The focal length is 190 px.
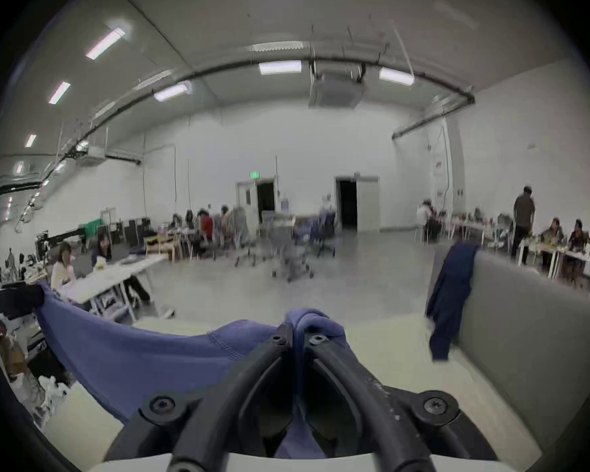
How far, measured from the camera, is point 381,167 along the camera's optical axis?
638.0 cm

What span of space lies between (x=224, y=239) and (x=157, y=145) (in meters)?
6.089

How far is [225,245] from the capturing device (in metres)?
4.958

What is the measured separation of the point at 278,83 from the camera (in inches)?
198.06

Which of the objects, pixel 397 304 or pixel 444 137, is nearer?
pixel 397 304

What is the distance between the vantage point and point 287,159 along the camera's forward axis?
644.8cm

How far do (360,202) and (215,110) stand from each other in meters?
6.285

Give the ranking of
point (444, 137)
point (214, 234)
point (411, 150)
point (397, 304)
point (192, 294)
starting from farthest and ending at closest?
point (411, 150)
point (444, 137)
point (214, 234)
point (192, 294)
point (397, 304)

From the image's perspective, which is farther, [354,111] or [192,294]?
[354,111]

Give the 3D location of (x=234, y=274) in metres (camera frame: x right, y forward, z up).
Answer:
(-1.089, 3.281, -0.683)

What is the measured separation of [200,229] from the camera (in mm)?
4177

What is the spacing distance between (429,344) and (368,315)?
48.46 inches

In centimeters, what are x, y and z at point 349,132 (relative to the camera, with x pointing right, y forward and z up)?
(198.5, 621.9, 386.9)

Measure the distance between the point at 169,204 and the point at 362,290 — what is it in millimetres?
7704

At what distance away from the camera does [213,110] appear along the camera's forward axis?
17.702 ft

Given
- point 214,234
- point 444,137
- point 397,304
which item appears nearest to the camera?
point 397,304

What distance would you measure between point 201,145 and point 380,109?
708.4cm

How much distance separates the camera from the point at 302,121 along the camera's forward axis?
619.9 cm

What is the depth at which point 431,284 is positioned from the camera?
0.857 m

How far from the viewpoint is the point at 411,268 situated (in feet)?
10.049

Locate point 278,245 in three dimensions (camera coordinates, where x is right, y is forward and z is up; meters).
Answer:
(-0.240, 2.733, -0.132)

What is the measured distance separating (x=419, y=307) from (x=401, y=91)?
7.049 m

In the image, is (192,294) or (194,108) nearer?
(192,294)
